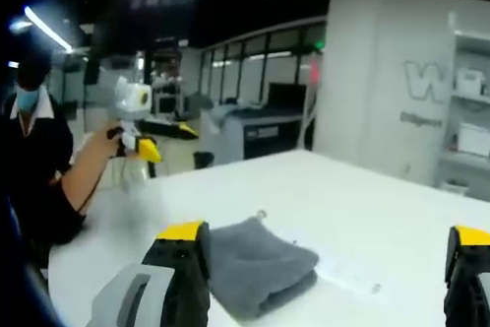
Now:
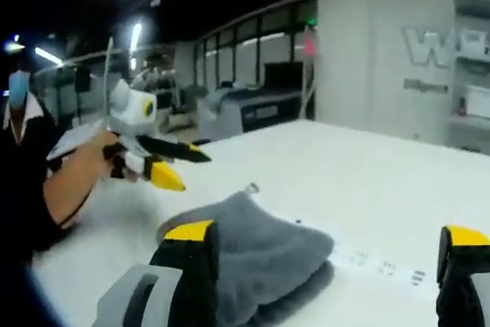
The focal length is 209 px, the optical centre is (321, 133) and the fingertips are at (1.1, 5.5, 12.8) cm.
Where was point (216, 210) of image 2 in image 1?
[232, 230]
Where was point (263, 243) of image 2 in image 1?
[262, 254]
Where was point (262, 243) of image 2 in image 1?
[261, 254]
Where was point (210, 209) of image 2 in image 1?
[226, 229]
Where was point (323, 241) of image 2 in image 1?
[312, 257]
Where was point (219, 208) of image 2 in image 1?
[235, 228]
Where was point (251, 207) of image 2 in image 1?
[260, 228]
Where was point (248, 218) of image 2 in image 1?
[255, 236]
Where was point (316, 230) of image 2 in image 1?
[308, 249]
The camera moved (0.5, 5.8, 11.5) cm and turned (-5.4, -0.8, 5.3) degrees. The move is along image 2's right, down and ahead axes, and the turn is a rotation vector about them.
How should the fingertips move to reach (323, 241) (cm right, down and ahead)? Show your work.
Match in image 1: (312, 257)
Lens distortion: too large to triangulate
Depth by eye ≈ 22.4 cm
Right of the camera ≈ 0.2 cm
Down from the camera ≈ 12.9 cm
Offset = (right, down, depth) − fingertips = (0.2, 12.9, 22.4) − (1.1, 5.5, 12.8) = (-0.9, 7.4, 9.6) cm
Would closing now pinch that exact spot? no
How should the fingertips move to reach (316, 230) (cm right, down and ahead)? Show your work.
Match in image 1: (308, 249)
Lens distortion: too large to triangulate
Depth by eye ≈ 23.7 cm
Right of the camera ≈ -0.6 cm
Down from the camera ≈ 12.0 cm
Offset = (right, down, depth) − fingertips = (-0.6, 12.0, 23.7) − (1.1, 5.5, 12.8) = (-1.7, 6.5, 10.9) cm
Would closing now pinch that exact spot? no
